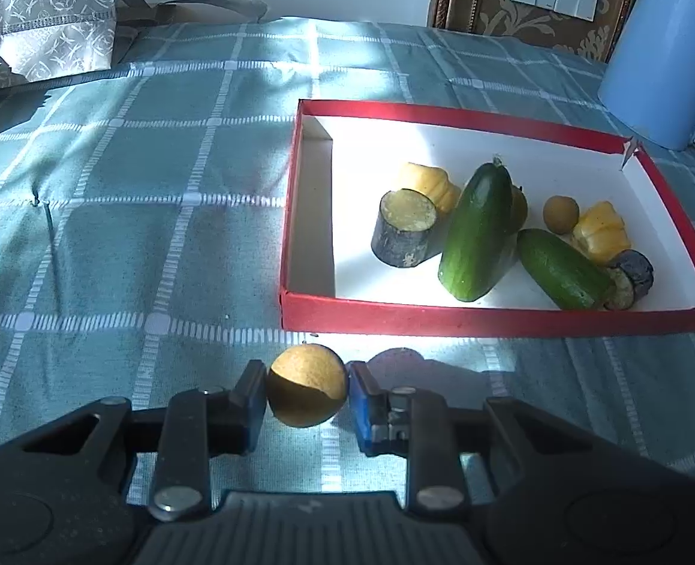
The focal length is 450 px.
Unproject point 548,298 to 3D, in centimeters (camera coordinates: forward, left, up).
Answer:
(26.1, -12.7, -1.1)

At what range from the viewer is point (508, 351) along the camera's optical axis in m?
0.24

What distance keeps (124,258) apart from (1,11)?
380 mm

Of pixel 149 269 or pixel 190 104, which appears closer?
pixel 149 269

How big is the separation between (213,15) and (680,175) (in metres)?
0.65

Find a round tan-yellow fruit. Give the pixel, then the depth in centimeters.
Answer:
(306,385), 14.2 centimeters

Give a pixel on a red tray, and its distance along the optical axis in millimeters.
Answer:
(498, 316), 219 millimeters

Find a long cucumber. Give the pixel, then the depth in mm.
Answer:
[477,235], 228 mm

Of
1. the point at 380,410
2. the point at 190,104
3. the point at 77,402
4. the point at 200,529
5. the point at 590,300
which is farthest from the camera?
the point at 190,104

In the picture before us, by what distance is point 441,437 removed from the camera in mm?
81

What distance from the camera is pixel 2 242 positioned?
24.1cm

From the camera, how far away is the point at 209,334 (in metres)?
0.22

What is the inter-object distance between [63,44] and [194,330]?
0.39 metres

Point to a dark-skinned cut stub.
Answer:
(405, 229)

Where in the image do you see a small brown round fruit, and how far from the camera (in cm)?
(561, 214), 28.7 cm

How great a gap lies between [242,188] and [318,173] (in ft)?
0.18

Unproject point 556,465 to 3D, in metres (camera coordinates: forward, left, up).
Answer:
(0.067, -0.037, -0.032)

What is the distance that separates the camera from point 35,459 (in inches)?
2.31

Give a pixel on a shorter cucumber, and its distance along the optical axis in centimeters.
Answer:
(561, 271), 24.3 centimeters

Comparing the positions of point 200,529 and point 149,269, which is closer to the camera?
point 200,529

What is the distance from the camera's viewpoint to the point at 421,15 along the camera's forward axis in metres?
0.62

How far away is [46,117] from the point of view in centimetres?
34.3

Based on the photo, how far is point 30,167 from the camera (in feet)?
0.96
